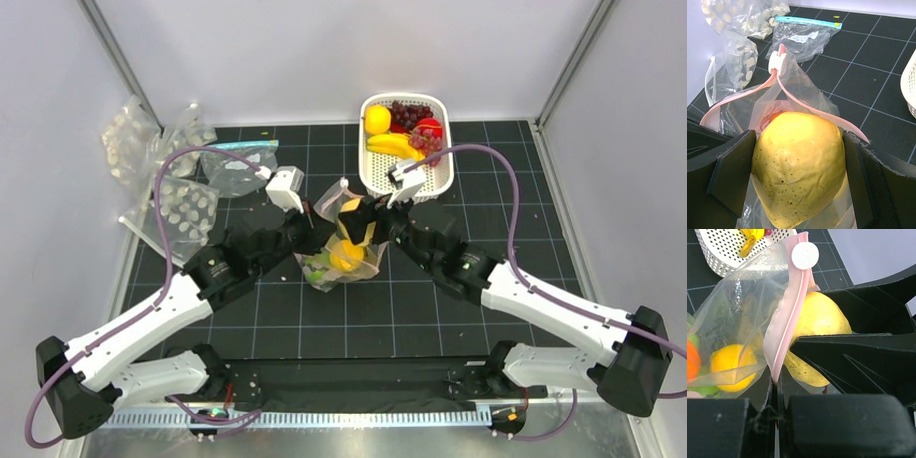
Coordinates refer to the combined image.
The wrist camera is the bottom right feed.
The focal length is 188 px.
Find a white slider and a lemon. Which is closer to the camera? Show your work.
White slider: pixel (804, 255), depth: about 11.3 cm
Lemon: pixel (733, 365), depth: about 26.5 cm
Depths: 11.3 < 26.5
Answer: white slider
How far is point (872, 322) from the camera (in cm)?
18.9
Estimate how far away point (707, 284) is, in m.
0.406
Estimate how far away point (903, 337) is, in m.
0.108
